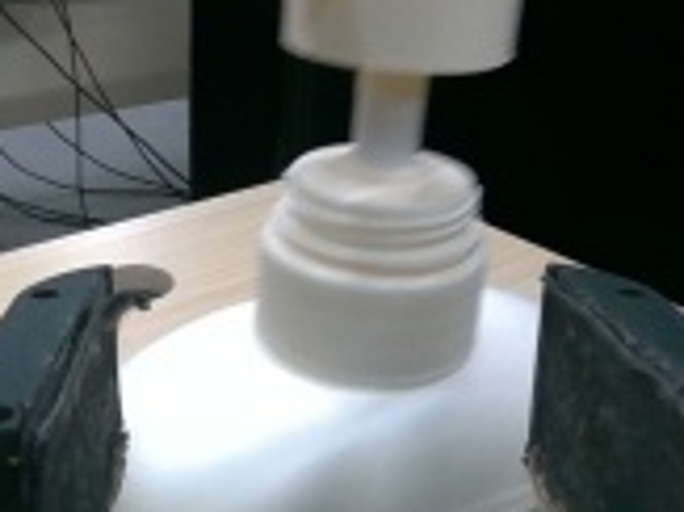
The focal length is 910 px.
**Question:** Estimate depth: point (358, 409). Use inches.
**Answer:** 5.2

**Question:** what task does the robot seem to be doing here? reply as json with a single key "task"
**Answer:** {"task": "reaching for the pump top of a white bottle"}

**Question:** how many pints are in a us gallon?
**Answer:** there are 8 us pints in a us gallon.

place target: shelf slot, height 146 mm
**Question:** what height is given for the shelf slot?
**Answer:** the shelf slot height is given as 146 mm.

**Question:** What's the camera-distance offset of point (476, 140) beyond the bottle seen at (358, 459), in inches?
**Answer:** 51.3

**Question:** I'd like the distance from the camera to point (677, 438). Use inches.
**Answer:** 3.1

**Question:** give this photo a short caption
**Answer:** white pump bottle between gripper jaws

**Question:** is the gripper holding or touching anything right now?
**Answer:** it doesn't look like it's holding anything, since its jaws are open with gaps on both sides.

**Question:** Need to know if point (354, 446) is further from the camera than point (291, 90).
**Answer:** no

